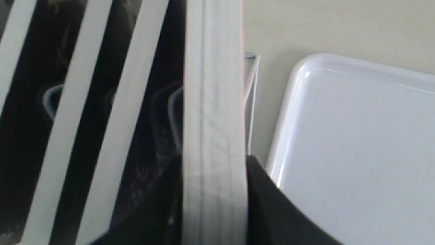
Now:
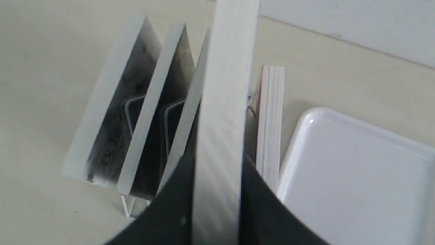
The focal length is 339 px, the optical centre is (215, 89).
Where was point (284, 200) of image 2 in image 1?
[281, 183]
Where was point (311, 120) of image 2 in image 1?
[308, 73]
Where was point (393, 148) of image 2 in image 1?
[424, 94]
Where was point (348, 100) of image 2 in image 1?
[355, 37]
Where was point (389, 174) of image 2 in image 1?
[421, 130]
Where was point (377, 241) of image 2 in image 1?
[414, 223]
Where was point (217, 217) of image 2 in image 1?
moved
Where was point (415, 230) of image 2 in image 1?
out of view
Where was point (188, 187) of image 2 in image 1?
on the gripper
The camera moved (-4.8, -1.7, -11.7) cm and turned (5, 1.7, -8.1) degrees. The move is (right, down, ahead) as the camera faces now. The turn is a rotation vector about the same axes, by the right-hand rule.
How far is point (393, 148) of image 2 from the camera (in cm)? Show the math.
In image 1: (424, 94)
Lens distortion: small
Without the rotation = (424, 94) rotated by (-5, -1.7, 8.1) degrees = (407, 152)
Parallax in x = 407 − 393 = 14 px
Pixels from centre = 407 − 215 = 192 px
Depth = (focal length × move right − pixels from centre × move ahead) ÷ parallax = (339 × (-4.8) − 192 × (-11.7)) ÷ 14 = (-1627.2 − (-2246.4)) ÷ 14 = 619.2 ÷ 14 = 44.2 cm
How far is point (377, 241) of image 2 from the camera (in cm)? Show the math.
In image 1: (414, 223)
Lens distortion: small
Without the rotation = (414, 223) rotated by (-5, -1.7, 8.1) degrees = (386, 283)
Parallax in y = 283 − 241 = 42 px
Pixels from centre = 283 − 89 = 194 px
Depth = (focal length × move down − pixels from centre × move ahead) ÷ parallax = (339 × (-1.7) − 194 × (-11.7)) ÷ 42 = (-576.3 − (-2269.8)) ÷ 42 = 1693.5 ÷ 42 = 40.3 cm
